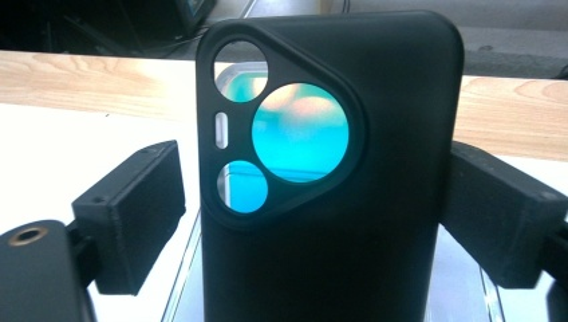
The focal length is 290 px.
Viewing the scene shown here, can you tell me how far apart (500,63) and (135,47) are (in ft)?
5.412

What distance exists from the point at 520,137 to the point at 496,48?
4.634ft

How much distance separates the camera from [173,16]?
4.501 feet

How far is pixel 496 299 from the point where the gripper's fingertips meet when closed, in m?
0.123

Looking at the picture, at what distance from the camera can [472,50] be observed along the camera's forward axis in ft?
4.335

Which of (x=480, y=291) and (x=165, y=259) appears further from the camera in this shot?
(x=165, y=259)

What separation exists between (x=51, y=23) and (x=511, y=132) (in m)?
1.575

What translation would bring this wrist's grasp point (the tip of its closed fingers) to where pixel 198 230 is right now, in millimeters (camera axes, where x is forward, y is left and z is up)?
(73, 63, -38)

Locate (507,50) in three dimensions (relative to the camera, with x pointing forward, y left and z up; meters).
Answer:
(1.290, -0.998, 0.493)

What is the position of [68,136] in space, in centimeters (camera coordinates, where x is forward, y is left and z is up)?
(25.0, 18.5, 2.1)

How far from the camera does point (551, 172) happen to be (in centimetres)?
18.3

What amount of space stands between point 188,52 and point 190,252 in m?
1.436

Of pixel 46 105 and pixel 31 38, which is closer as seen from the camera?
pixel 46 105

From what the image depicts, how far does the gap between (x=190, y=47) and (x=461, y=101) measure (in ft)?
4.731

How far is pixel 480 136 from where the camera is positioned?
0.233 m

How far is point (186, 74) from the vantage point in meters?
0.314

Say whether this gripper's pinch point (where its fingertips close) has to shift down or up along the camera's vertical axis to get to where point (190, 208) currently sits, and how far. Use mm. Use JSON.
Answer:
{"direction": "down", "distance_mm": 26}

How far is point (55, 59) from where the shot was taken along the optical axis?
1.176 ft

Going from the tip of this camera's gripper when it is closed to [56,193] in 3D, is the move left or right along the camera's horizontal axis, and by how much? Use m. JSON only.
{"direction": "left", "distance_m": 0.179}

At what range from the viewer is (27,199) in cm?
21.6

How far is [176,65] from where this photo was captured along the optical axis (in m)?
0.327

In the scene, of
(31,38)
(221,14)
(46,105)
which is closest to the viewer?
(46,105)

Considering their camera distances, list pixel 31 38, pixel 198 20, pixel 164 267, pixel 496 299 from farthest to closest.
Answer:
1. pixel 198 20
2. pixel 31 38
3. pixel 164 267
4. pixel 496 299

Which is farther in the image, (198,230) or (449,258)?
(198,230)

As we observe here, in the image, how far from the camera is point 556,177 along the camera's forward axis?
18.0cm

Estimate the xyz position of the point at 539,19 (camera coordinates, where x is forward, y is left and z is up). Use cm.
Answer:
(137.6, -121.3, 67.0)
